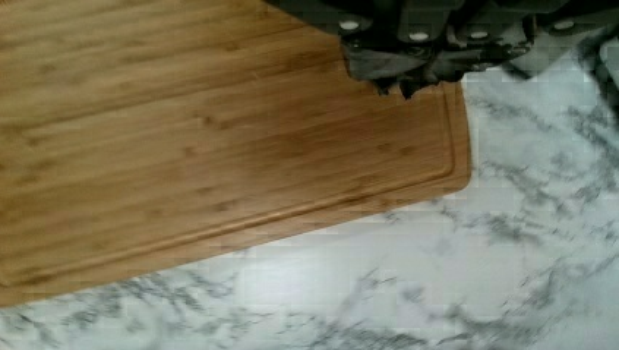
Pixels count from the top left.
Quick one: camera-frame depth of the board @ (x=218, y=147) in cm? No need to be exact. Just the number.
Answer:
37
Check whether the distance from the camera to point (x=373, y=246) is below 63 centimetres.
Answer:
Yes.
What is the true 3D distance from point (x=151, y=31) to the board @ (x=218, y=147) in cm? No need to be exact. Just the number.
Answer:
12
